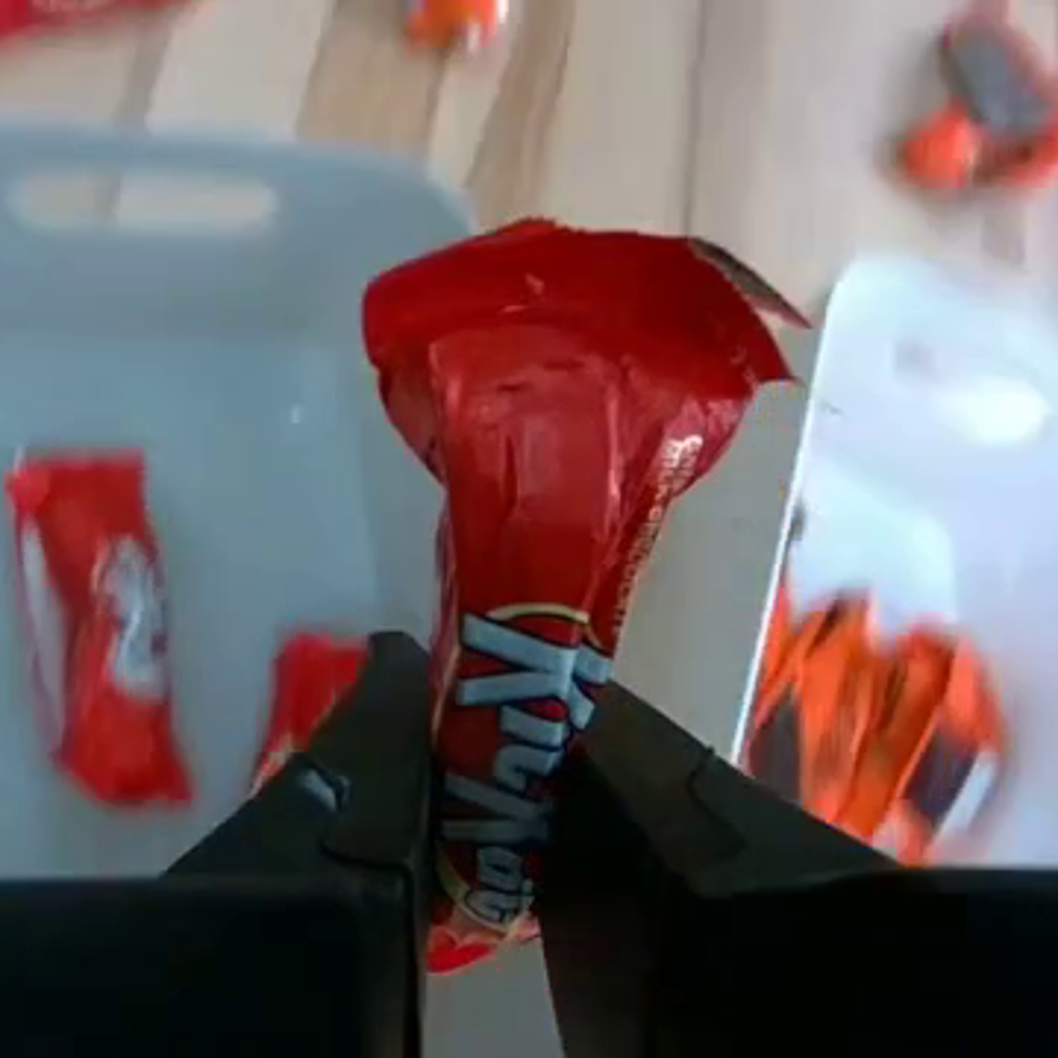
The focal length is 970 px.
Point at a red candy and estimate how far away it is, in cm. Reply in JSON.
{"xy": [92, 601], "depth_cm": 22.1}
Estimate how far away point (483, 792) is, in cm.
8.0
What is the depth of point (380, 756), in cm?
7.5
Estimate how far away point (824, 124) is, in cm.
38.3
